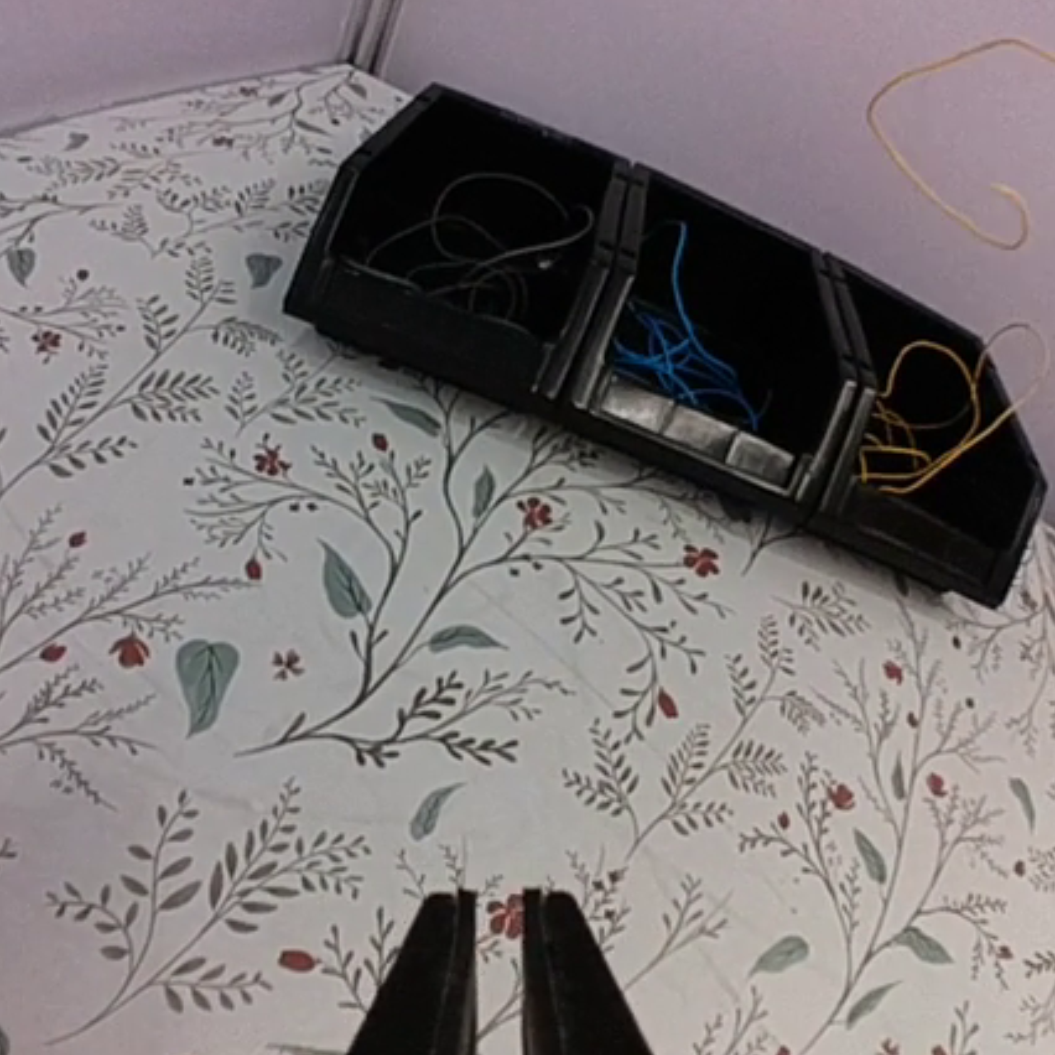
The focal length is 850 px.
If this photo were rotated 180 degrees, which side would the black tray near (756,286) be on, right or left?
left
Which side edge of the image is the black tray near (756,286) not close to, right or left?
left
